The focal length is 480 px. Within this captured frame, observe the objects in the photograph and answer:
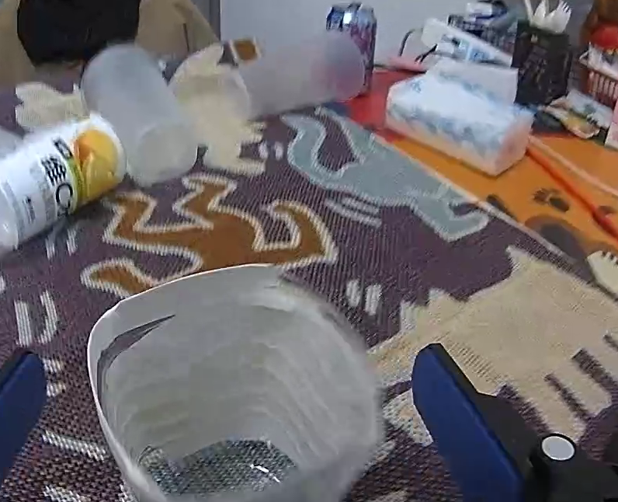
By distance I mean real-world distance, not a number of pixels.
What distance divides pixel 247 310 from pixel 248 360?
0.83 inches

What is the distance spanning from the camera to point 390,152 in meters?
0.45

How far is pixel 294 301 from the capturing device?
0.13 m

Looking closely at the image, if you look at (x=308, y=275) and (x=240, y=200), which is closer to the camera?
(x=308, y=275)

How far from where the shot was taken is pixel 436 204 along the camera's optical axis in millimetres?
373

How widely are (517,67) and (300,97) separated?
1.250ft

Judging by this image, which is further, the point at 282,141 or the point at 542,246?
the point at 282,141

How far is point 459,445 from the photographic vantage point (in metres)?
0.09

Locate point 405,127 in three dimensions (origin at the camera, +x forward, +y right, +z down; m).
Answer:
(0.487, 0.105, -0.128)

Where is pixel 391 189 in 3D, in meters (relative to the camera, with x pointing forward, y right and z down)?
(0.389, 0.069, -0.049)

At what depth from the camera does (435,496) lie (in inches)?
7.21

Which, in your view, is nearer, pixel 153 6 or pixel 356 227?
pixel 356 227

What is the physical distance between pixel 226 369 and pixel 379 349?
12.0 centimetres

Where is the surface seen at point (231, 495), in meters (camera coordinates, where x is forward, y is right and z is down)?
(0.176, -0.028, 0.101)

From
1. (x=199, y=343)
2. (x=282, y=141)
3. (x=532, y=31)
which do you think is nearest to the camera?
(x=199, y=343)

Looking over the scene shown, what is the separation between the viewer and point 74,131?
0.984ft

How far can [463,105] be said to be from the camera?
442 millimetres

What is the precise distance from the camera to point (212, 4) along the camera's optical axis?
1709 millimetres

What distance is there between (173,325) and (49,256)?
203mm

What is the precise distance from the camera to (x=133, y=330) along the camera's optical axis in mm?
121

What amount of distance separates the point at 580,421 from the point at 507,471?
18.6 cm

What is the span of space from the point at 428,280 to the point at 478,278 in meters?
0.04

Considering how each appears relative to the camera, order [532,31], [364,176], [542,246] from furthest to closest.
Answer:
[532,31] → [364,176] → [542,246]
